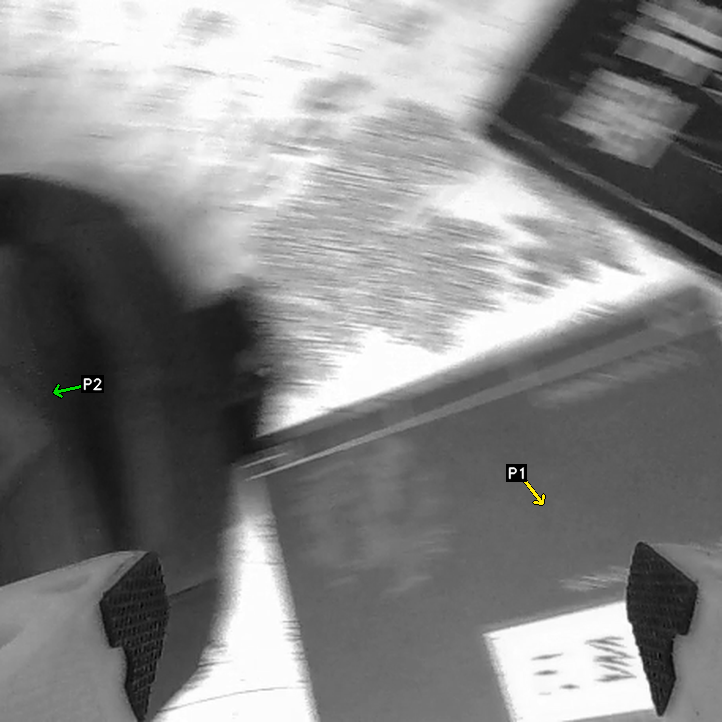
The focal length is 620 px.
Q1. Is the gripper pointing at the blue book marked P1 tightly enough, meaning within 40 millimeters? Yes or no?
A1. No.

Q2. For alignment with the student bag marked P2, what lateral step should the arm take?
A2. Left by 120 millimeters.

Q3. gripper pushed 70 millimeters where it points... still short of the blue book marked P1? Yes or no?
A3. Yes.

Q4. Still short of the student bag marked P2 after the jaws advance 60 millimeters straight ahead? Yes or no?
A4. Yes.

